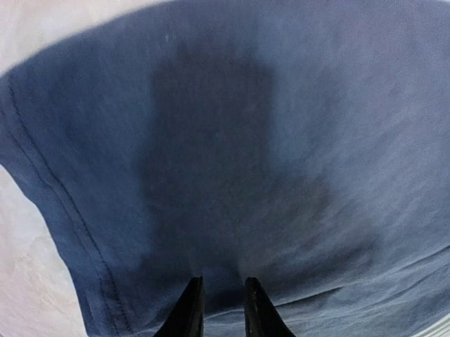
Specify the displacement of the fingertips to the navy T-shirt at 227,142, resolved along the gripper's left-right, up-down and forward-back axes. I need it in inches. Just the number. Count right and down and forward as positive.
(0.0, -2.3, 0.6)
